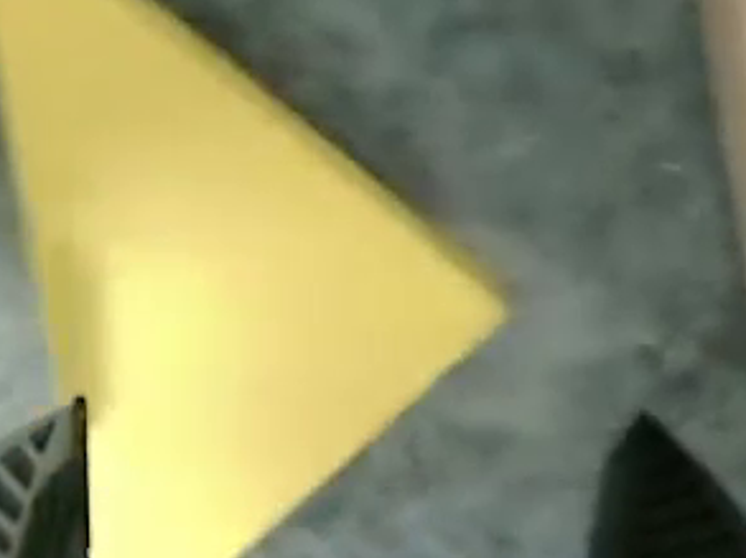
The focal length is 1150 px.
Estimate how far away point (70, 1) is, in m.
0.103
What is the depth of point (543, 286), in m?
0.128
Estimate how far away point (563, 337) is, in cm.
13.2
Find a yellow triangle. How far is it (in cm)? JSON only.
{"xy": [250, 307], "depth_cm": 12.0}
